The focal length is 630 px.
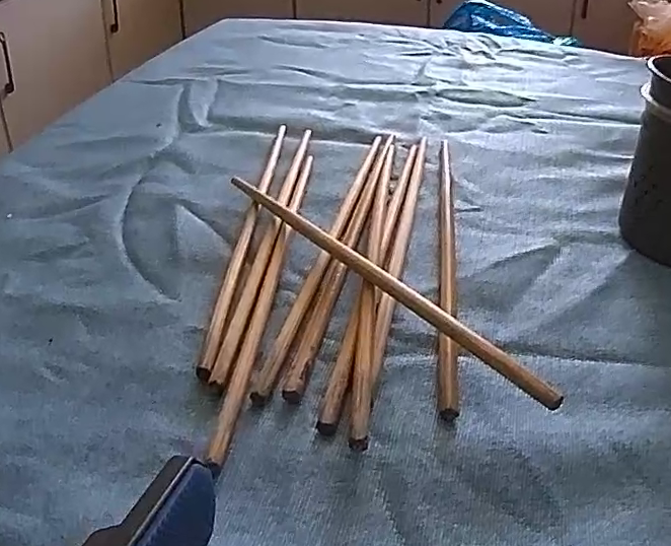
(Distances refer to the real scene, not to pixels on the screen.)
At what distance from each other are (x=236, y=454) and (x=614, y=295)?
7.58 inches

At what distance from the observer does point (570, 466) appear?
20.5 centimetres

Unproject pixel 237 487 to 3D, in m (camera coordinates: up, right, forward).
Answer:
(-0.074, -0.036, 0.208)

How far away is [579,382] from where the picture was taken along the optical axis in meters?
0.240

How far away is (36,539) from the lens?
0.186 meters

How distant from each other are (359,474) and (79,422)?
0.115 metres

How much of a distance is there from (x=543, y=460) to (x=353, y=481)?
0.227 feet

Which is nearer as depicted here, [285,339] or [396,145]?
[285,339]

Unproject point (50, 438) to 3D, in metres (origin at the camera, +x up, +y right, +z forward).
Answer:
(-0.064, -0.117, 0.225)

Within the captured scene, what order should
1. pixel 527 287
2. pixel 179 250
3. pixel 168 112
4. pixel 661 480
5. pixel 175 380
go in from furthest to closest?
pixel 168 112
pixel 179 250
pixel 527 287
pixel 175 380
pixel 661 480

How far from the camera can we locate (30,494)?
0.202 m

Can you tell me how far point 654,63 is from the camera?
288 mm

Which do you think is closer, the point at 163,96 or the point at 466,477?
the point at 466,477

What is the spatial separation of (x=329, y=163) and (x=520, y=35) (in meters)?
0.642

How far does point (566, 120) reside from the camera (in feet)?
1.502

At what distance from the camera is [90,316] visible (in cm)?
28.5

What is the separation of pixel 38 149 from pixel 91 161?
6.8 cm

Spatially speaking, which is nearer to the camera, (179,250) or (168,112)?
(179,250)

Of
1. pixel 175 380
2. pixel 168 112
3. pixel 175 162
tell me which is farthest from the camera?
pixel 168 112

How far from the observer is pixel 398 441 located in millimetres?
221

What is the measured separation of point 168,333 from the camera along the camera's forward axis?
10.83 inches

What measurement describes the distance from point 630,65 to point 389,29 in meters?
0.269

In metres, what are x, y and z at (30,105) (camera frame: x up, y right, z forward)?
(0.348, -0.656, 1.172)
